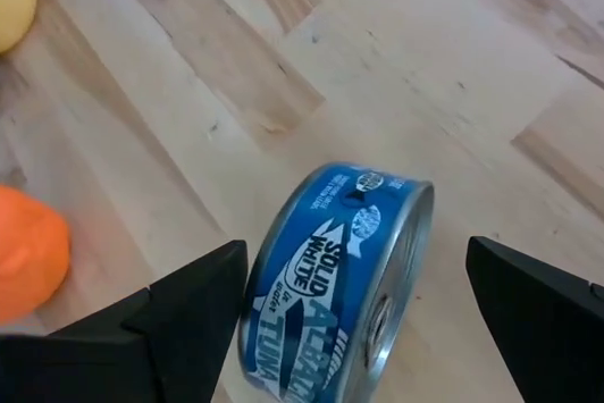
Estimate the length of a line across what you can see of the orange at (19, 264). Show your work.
Real size ~ 6.7 cm
Opposite edges: (19, 192), (19, 317)
Apparent size = 317 - 192 = 125 px
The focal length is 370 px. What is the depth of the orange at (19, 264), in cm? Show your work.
Depth = focal length * real size / apparent size = 370 * 6.7 / 125 = 19.8 cm
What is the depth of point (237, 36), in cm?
21.9
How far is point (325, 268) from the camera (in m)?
0.092
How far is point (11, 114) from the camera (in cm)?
26.2
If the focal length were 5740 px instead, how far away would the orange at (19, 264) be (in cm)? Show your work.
Depth = focal length * real size / apparent size = 5740 * 6.7 / 125 = 307.7 cm
